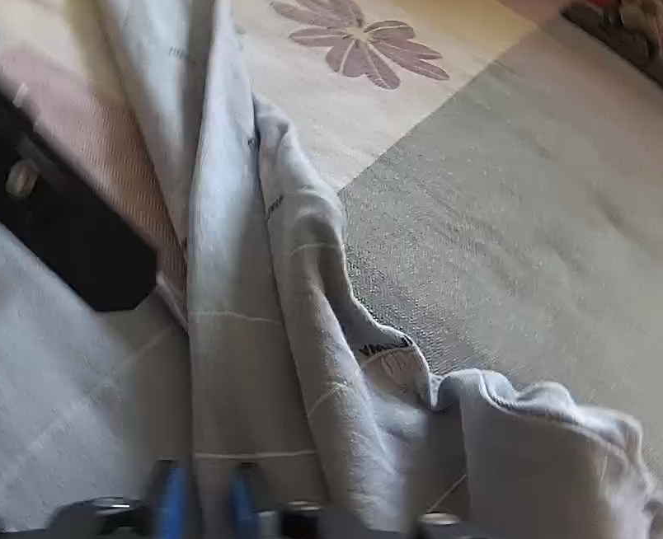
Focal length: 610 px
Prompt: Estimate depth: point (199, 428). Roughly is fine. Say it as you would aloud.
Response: Six inches.

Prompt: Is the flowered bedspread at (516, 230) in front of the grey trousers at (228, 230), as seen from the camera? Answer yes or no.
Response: No.

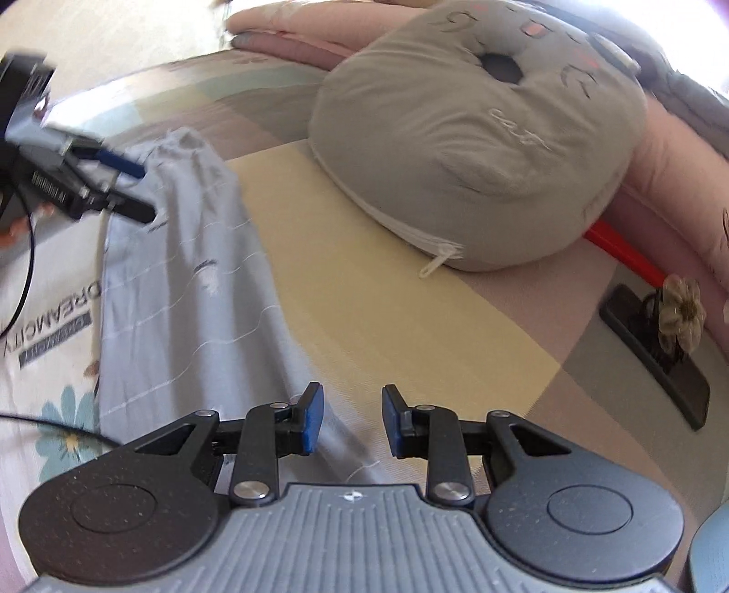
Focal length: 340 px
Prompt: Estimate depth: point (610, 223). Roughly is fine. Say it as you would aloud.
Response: Twelve inches.

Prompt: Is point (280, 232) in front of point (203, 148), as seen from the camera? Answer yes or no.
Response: Yes.

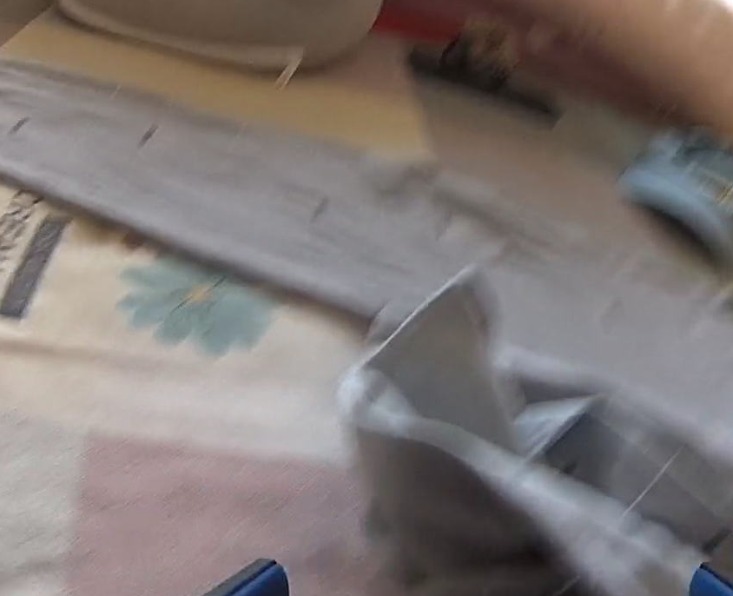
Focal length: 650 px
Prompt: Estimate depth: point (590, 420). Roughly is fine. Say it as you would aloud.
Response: Ten inches.

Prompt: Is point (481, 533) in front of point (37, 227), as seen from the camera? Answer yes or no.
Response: Yes.

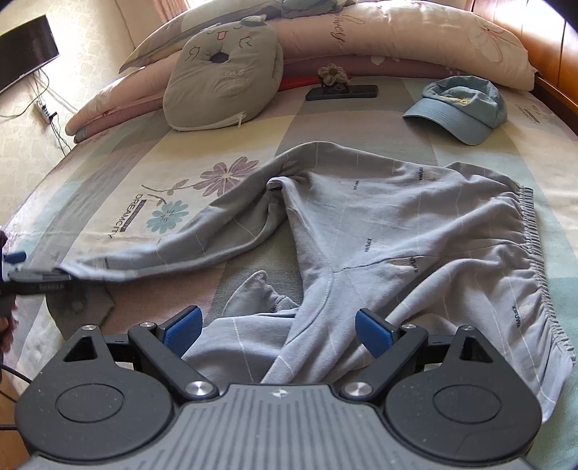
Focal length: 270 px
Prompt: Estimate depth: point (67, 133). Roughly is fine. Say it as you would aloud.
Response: Thirty-nine inches.

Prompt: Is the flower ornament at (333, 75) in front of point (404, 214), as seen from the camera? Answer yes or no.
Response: No.

